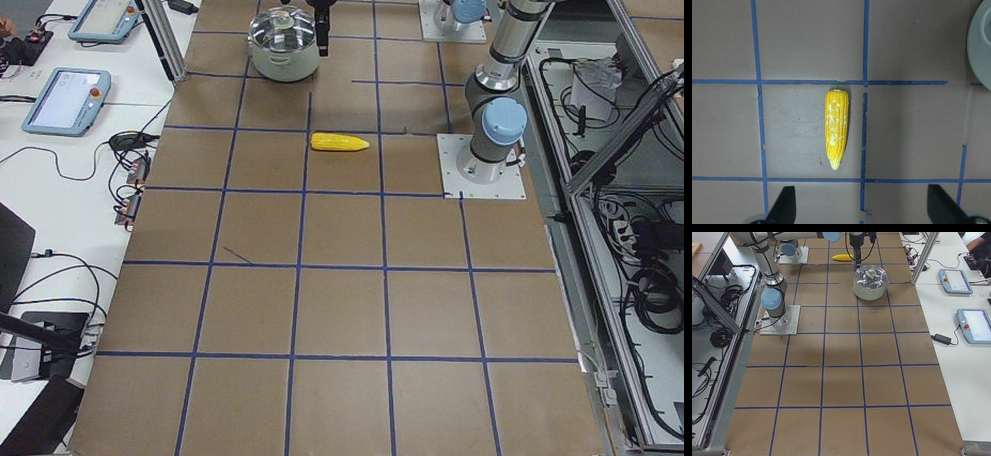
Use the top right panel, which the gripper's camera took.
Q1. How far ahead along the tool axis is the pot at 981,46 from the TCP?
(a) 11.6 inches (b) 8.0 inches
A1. (a) 11.6 inches

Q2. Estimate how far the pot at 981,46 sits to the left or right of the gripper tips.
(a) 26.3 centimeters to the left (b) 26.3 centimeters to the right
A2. (b) 26.3 centimeters to the right

